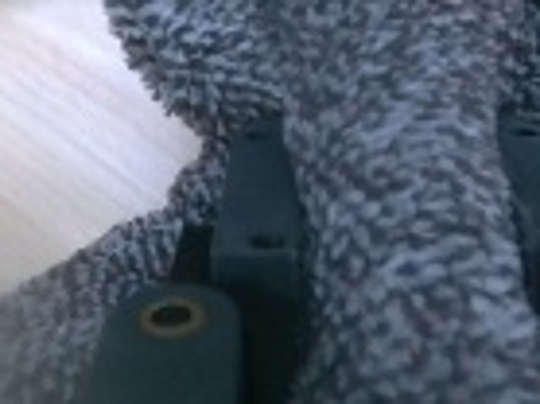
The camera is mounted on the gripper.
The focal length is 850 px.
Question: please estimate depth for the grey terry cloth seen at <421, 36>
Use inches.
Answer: ~3.4 in

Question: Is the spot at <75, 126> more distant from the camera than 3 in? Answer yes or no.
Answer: yes

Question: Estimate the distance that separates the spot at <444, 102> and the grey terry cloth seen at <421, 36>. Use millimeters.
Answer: ~9 mm

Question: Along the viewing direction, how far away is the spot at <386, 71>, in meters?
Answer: ~0.086 m

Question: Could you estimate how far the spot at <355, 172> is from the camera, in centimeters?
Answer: ~8.1 cm

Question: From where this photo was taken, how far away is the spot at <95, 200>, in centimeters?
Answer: ~15.5 cm

